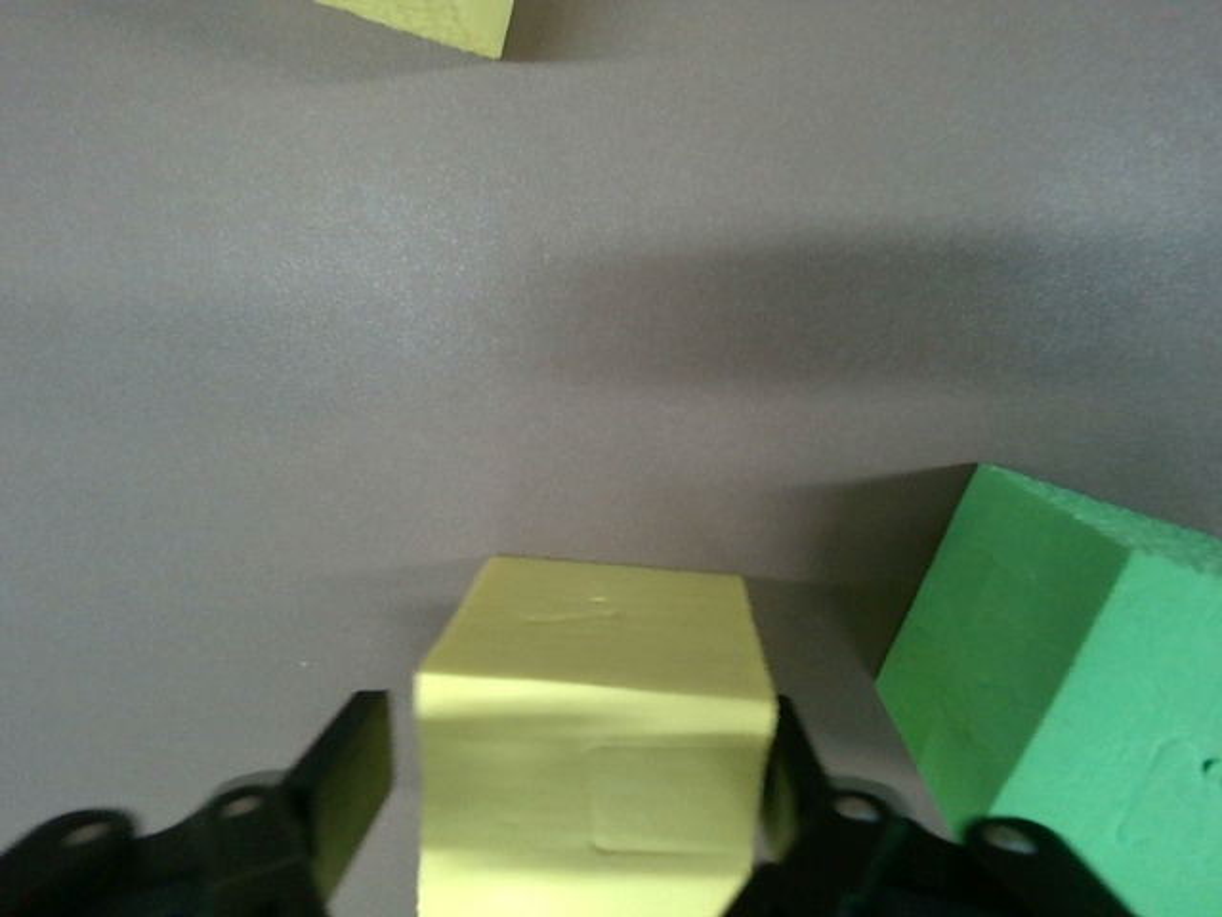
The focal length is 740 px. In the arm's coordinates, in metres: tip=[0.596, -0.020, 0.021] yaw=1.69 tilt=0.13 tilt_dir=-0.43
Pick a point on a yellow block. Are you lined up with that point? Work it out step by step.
Yellow block: pixel (596, 702)
Where the gripper would land: (570, 746)
Offset right in the picture ≈ 0.011 m
Offset up in the picture ≈ 0.031 m
Picture right, in the arm's axes = (cos(yaw), sin(yaw)) = (cos(1.69), sin(1.69)) = (-0.119, 0.993)
Picture up, in the arm's axes = (-sin(yaw), cos(yaw)) = (-0.993, -0.119)
Move = offset right × picture right + offset up × picture up = 0.011 × (-0.119, 0.993) + 0.031 × (-0.993, -0.119) = (-0.032, 0.007) m
Goal = tip + move = (0.596, -0.020) + (-0.032, 0.007) = (0.564, -0.013) m
Distance to move = √((-0.032)² + 0.007²) = 0.033 m
Lined up (within 0.02 m)? 0.033 ≥ 0.02, so no
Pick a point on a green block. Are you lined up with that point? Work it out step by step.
Green block: pixel (1051, 682)
Where the gripper would land: (570, 746)
Offset right in the picture ≈ 0.086 m
Offset up in the picture ≈ 0.032 m
Picture right, in the arm's axes = (cos(yaw), sin(yaw)) = (cos(1.69), sin(1.69)) = (-0.119, 0.993)
Picture up, in the arm's axes = (-sin(yaw), cos(yaw)) = (-0.993, -0.119)
Move = offset right × picture right + offset up × picture up = 0.086 × (-0.119, 0.993) + 0.032 × (-0.993, -0.119) = (-0.042, 0.082) m
Goal = tip + move = (0.596, -0.020) + (-0.042, 0.082) = (0.554, 0.062) m
Distance to move = √((-0.042)² + 0.082²) = 0.092 m
Lined up (within 0.02 m)? 0.092 ≥ 0.02, so no
